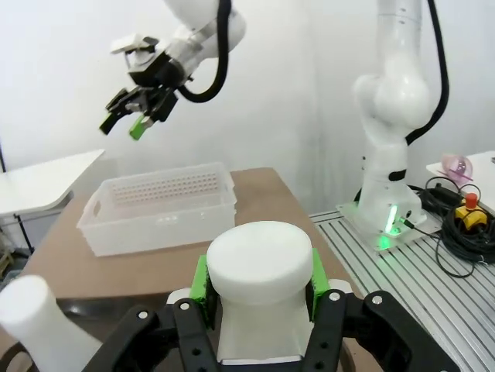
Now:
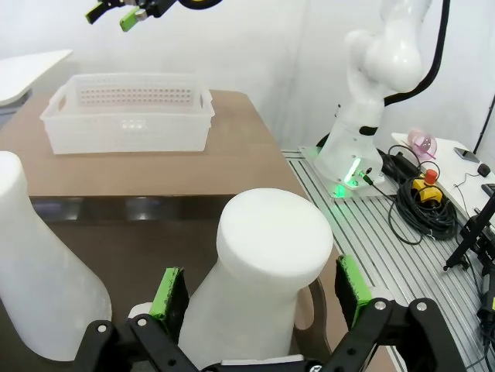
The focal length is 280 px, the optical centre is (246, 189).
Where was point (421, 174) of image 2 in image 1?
[463, 200]
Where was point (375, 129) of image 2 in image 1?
[404, 171]
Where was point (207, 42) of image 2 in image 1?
[231, 120]
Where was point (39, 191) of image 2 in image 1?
[85, 292]
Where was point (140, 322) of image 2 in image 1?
on the gripper
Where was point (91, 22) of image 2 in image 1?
[106, 133]
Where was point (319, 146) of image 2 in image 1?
[356, 200]
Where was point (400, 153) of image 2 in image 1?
[438, 185]
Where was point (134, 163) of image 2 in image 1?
[171, 259]
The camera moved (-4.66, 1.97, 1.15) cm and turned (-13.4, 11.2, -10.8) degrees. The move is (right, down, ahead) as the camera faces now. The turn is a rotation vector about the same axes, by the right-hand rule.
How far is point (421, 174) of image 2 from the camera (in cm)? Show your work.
In image 1: (463, 200)
Lens distortion: too large to triangulate
Estimated depth ≈ 78.6 cm
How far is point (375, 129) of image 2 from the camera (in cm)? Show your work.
In image 1: (404, 171)
Lens distortion: too large to triangulate
Estimated depth ≈ 62.7 cm
